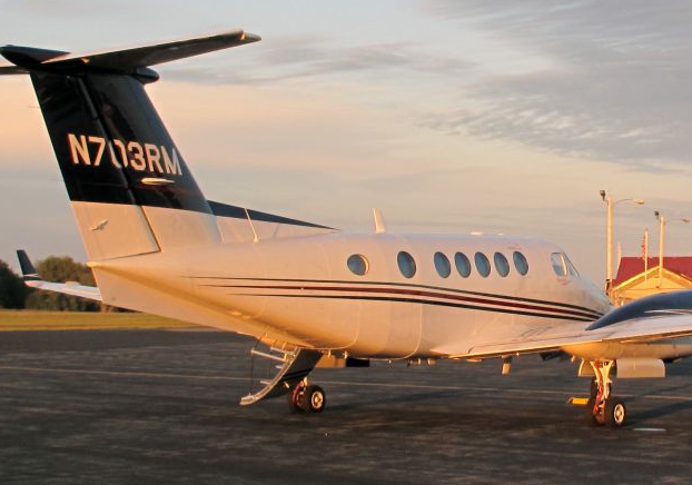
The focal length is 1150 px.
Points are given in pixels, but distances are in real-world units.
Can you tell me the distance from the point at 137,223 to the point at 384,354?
16.2ft

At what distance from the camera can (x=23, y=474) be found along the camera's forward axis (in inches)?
544

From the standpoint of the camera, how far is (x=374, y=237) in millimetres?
19301

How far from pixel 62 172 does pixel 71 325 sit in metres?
53.9

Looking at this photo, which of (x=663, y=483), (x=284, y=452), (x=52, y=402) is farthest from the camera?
(x=52, y=402)

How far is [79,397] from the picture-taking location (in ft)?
77.0

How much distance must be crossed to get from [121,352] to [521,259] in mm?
20933

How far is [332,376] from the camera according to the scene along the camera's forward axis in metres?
29.8

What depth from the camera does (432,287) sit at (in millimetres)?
19427

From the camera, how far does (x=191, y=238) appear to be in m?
17.2

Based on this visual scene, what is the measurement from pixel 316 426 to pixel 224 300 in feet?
10.1

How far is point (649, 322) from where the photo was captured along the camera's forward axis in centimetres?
1915

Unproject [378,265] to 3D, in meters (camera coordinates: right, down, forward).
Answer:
(0.54, 0.38, 18.82)

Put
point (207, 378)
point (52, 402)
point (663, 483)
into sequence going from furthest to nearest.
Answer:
point (207, 378) > point (52, 402) > point (663, 483)

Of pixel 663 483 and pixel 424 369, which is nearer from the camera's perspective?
pixel 663 483

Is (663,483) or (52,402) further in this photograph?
(52,402)

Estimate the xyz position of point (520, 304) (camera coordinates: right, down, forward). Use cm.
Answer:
(323, 115, 2116)

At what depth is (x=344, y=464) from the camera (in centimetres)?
1471

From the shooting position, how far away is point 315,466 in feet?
47.6

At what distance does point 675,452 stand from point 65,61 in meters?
10.0

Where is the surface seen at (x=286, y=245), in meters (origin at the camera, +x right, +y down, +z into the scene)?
(-0.92, 0.05, 17.87)

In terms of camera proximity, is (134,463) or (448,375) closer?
(134,463)

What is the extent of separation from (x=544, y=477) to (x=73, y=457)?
6.18m
